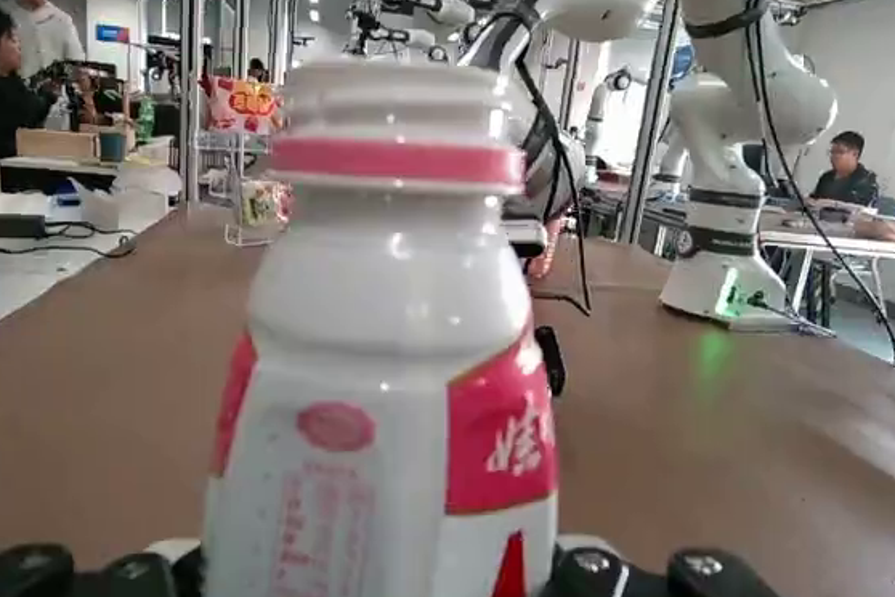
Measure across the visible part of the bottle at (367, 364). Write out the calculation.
Actual size ≈ 4.6 cm
Endpoints: (233, 364), (541, 364)
Size in pixels = 541 - 233 = 308 px
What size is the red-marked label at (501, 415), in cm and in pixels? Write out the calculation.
Actual size ≈ 2.3 cm
Endpoints: (501, 355), (501, 509)
Size in pixels = 509 - 355 = 154 px
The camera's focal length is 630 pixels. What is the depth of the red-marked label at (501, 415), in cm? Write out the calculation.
Distance = focal length * actual size / size in pixels = 630 * 2.3 / 154 = 9.4 cm
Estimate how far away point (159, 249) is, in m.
1.067
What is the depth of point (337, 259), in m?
0.087
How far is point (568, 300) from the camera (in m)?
1.038
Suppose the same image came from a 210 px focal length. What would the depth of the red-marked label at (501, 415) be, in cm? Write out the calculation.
Distance = focal length * actual size / size in pixels = 210 * 2.3 / 154 = 3.1 cm
